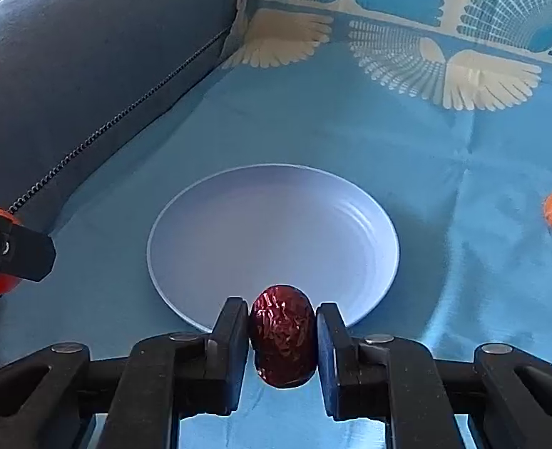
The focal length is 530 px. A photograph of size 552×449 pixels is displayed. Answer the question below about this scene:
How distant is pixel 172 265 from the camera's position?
1.374 feet

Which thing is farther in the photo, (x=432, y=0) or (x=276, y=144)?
(x=432, y=0)

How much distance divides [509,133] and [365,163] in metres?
0.180

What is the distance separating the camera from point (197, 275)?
1.368 feet

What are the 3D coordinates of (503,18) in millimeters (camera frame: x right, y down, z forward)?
(310, -275, 639)

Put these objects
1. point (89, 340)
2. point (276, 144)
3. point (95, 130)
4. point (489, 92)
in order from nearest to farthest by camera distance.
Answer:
point (89, 340) → point (95, 130) → point (276, 144) → point (489, 92)

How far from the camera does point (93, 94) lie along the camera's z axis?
49.8cm

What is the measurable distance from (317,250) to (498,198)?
0.635 ft

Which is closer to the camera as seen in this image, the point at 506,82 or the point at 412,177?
the point at 412,177

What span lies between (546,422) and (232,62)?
69.6 centimetres

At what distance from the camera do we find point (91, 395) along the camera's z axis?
87mm

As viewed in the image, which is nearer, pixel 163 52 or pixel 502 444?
pixel 502 444

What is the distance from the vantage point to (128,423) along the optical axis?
69mm

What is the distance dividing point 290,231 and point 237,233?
4.5 cm

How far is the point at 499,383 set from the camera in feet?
0.263

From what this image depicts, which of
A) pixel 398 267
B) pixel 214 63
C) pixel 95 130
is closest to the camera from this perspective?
pixel 398 267

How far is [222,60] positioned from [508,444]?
71.5 cm

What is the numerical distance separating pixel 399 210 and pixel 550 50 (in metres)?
0.375

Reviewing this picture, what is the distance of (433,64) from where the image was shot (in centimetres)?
66.6

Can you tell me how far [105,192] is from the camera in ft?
1.610

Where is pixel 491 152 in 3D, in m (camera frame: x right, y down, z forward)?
(0.231, -0.075, 0.537)

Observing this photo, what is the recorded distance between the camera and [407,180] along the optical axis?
0.513 metres

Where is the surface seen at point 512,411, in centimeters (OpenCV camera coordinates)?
(3.5, 2.8, 7.1)
